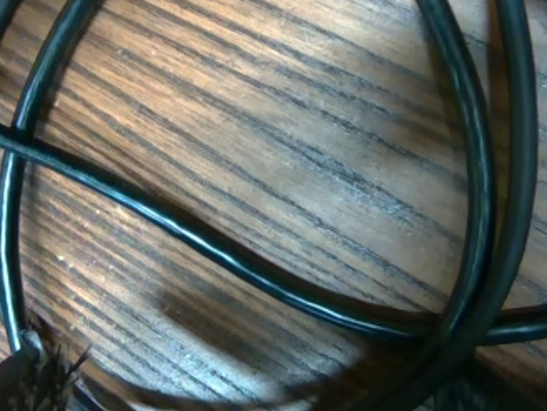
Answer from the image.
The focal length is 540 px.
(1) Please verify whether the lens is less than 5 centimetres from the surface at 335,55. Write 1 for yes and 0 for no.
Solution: 0
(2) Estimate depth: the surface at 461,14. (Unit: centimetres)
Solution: 9.1 centimetres
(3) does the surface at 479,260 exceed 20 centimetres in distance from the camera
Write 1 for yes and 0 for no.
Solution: 0
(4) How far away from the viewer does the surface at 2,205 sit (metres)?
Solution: 0.120 metres
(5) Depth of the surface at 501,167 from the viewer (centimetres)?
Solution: 9.3 centimetres
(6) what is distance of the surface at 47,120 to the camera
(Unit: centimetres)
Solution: 11.9 centimetres
